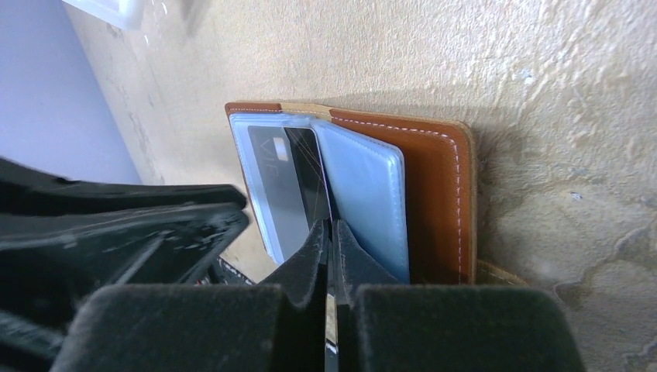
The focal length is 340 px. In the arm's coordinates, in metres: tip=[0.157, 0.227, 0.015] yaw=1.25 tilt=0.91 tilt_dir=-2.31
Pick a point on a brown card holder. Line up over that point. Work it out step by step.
Brown card holder: at (434, 142)
Going straight down, the gripper lands at: (345, 218)
Offset right in the picture ≈ 0.046 m
Offset up in the picture ≈ 0.056 m
Picture right, in the arm's axes = (cos(yaw), sin(yaw)) = (cos(1.25), sin(1.25)) = (0.315, 0.949)
Picture up, in the arm's axes = (-sin(yaw), cos(yaw)) = (-0.949, 0.315)
Move = offset right × picture right + offset up × picture up = 0.046 × (0.315, 0.949) + 0.056 × (-0.949, 0.315) = (-0.039, 0.061) m
Target = tip + move = (0.157, 0.227) + (-0.039, 0.061) = (0.118, 0.288) m
Length of the move = √((-0.039)² + 0.061²) = 0.072 m
Lined up before moving (within 0.02 m)? 0.072 ≥ 0.02, so no
